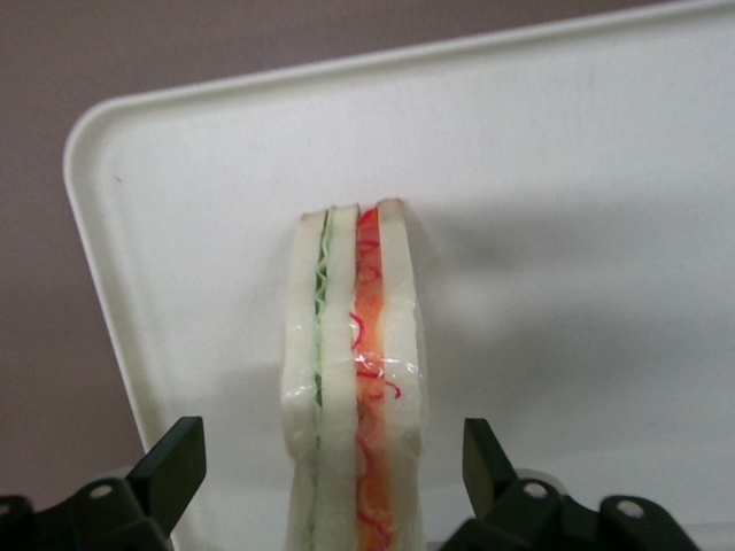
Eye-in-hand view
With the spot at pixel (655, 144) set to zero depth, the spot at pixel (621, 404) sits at 1.1 inches.
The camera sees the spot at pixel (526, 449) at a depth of 9.0 inches.
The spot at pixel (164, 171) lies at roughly 8.1 inches from the camera.
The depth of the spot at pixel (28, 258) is 8.7 inches.
